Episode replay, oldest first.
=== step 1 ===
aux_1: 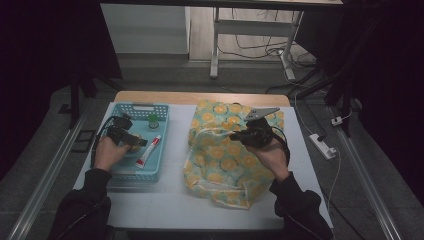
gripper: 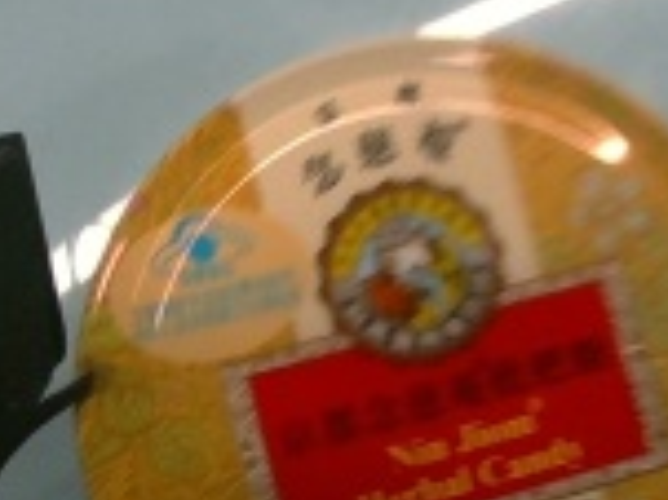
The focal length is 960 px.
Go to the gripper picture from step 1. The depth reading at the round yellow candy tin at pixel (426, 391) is nine centimetres.
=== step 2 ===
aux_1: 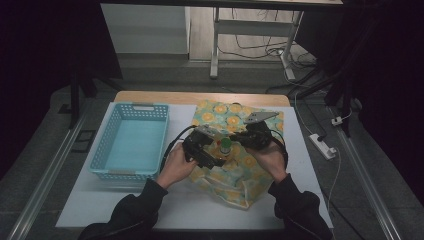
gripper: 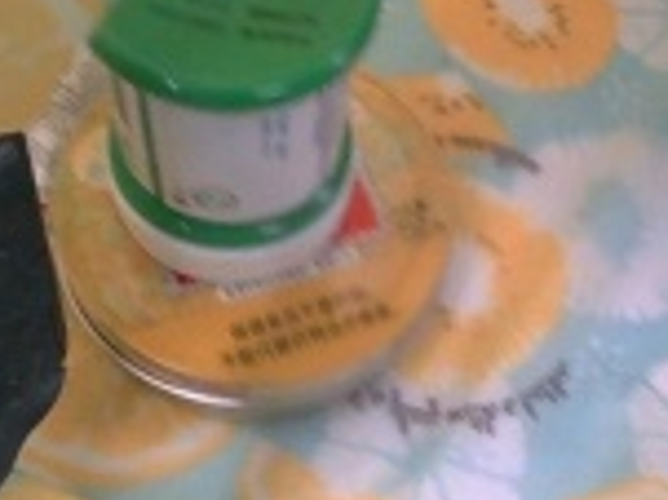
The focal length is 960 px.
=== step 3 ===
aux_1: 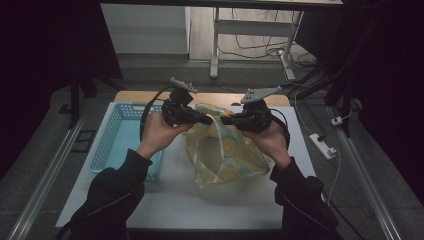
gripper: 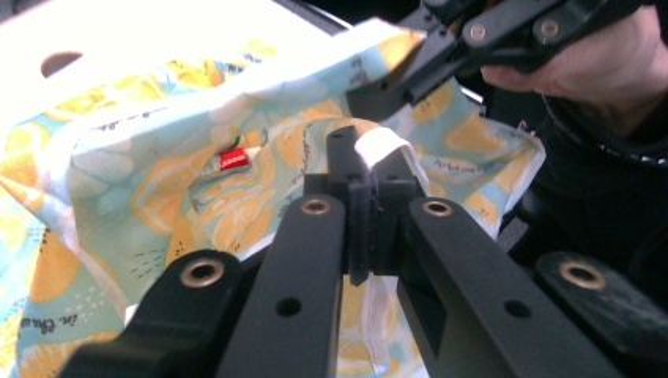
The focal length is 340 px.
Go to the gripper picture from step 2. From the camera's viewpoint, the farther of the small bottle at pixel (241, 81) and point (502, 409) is point (502, 409).
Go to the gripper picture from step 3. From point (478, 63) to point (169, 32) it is forty-two centimetres.
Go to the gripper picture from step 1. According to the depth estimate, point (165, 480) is ten centimetres from the camera.
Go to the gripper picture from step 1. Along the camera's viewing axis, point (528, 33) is twelve centimetres out.
